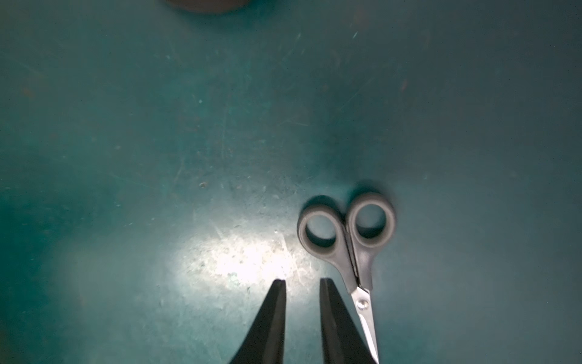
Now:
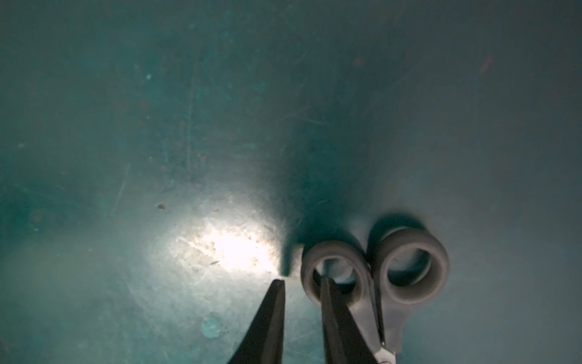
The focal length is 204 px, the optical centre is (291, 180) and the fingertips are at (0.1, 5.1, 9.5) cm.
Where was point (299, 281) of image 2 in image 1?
[297, 237]
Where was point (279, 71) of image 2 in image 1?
[278, 94]
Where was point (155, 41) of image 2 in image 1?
[205, 81]
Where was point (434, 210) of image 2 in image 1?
[386, 179]
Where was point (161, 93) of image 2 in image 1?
[207, 111]
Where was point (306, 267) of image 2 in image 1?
[300, 221]
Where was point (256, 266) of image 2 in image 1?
[267, 227]
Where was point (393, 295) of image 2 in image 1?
[361, 242]
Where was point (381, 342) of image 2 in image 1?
[357, 284]
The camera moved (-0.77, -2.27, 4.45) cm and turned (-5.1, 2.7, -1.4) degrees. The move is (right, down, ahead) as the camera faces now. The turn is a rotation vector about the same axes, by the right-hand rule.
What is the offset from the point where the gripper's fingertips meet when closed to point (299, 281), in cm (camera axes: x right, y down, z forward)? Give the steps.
Same point in image 1: (297, 237)
Lens distortion: small
With the camera's turn undone = (297, 237) rotated by (5.1, -2.7, 1.4) degrees = (286, 218)
Shift in y = 218 - 281 = -63 px
Pixels from centre = 218 - 180 = 38 px
Depth = (focal length × move down - pixels from centre × move ahead) / shift = (204 × (-2.27) - 38 × 4.45) / (-63) = (-463.08 - 169.1) / (-63) = -632.18 / (-63) = 10.0 cm
Right of the camera ≈ 0.4 cm
Down from the camera ≈ 4.6 cm
Offset = (right, down, depth) - fingertips = (0.4, 4.6, 10.0) - (0.1, 5.1, 9.5) = (0.3, -0.5, 0.5) cm
Between the fingers? maybe
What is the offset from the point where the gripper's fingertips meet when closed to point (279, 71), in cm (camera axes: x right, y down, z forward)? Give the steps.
Same point in image 1: (278, 94)
Lens distortion: small
With the camera's turn undone = (278, 94) rotated by (5.1, -2.7, 1.4) degrees = (270, 71)
Shift in x = 270 - 279 = -9 px, too small to triangulate
Depth ≈ 7.8 cm
Right of the camera ≈ -0.5 cm
Down from the camera ≈ -3.9 cm
Offset = (right, down, depth) - fingertips = (-0.5, -3.9, 7.8) - (0.1, 5.1, 9.5) = (-0.6, -9.0, -1.7) cm
Between the fingers? no
